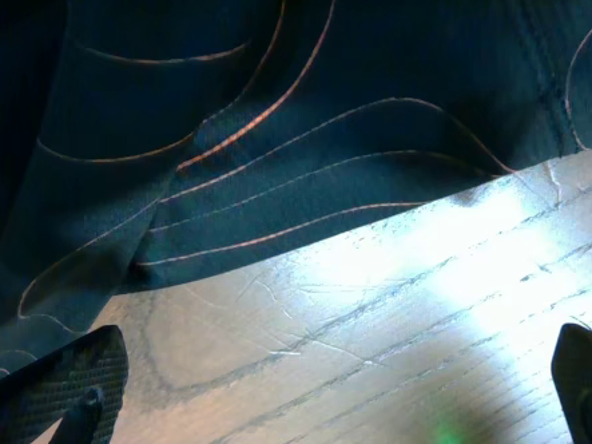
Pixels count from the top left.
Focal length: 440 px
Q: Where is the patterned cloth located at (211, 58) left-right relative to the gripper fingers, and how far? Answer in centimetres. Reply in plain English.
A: Measured left/right from the fingertips, the patterned cloth located at (211, 58) sits 2.3 cm left.
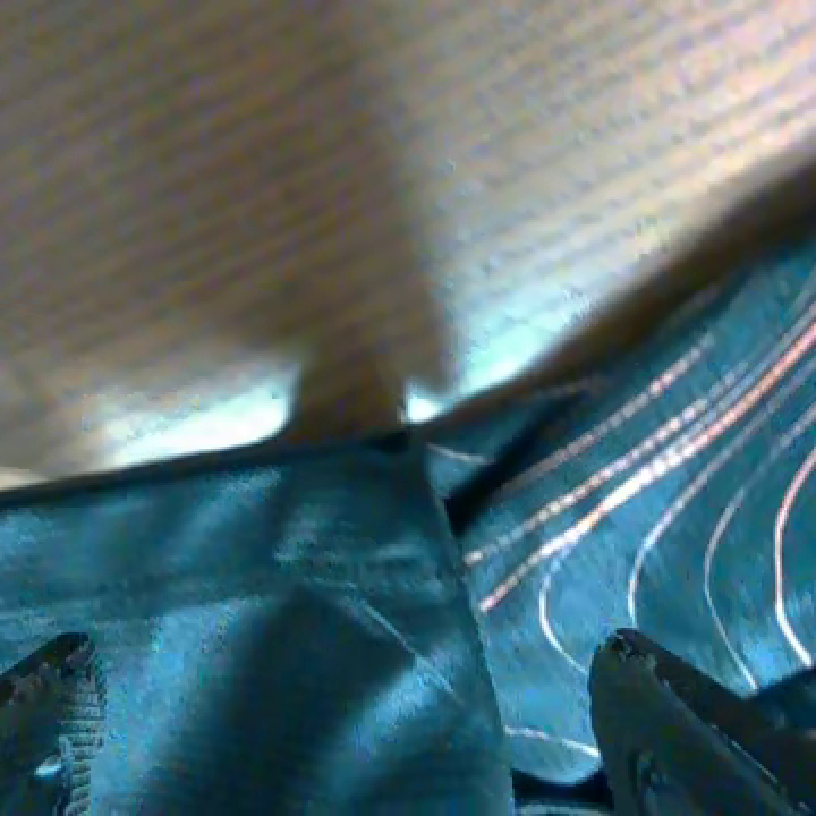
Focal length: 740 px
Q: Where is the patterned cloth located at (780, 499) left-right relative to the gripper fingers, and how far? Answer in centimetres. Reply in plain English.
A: Measured left/right from the fingertips, the patterned cloth located at (780, 499) sits 7.1 cm right.
